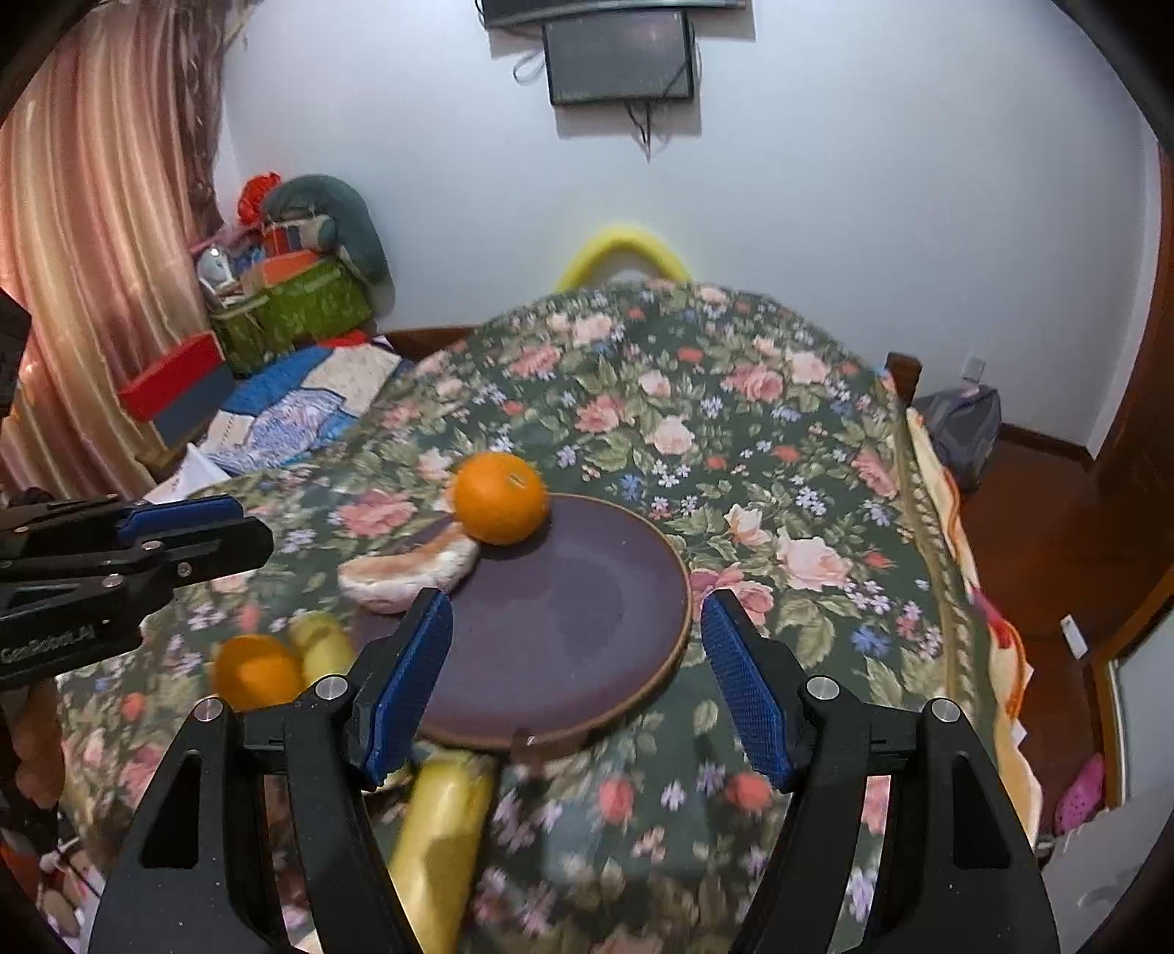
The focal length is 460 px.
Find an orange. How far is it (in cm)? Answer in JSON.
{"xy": [499, 494], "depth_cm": 28.0}
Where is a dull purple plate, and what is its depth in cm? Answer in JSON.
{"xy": [572, 624], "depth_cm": 24.6}
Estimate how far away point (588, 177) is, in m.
1.11
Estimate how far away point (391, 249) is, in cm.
140.5
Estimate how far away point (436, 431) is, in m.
0.40
